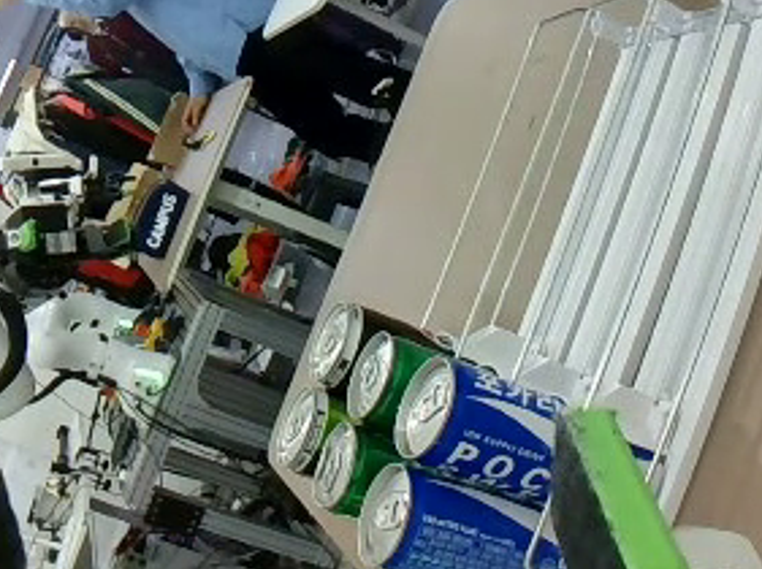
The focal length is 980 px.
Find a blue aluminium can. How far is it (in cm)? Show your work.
Pixel: (473, 426)
Edges: (463, 481), (497, 378)
Size in pixels = √((497 - 463)² + (481 - 378)²) = 108 px
Real size ≈ 5.2 cm
Distance from the camera = focal length × real size / size in pixels = 980 × 5.2 / 108 = 47.2 cm
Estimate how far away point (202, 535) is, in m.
3.152
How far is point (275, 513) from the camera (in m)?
2.989
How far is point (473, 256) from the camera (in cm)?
82.2
